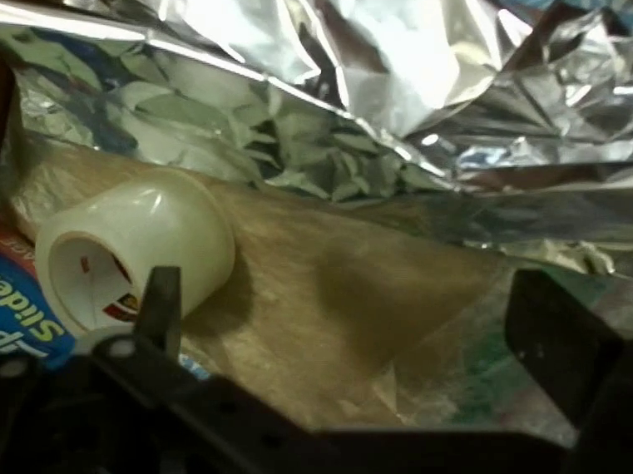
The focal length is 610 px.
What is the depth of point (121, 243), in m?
0.202
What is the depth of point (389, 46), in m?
0.179
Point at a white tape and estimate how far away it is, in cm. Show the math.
Location: (152, 223)
Opposite edges: (47, 299), (225, 216)
Apparent span = √((225 − 47)² + (299 − 216)²) = 196 px
Real span ≈ 7.3 cm
Depth = focal length × real span / apparent span = 610 × 7.3 / 196 = 22.7 cm
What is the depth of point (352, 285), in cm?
21.9
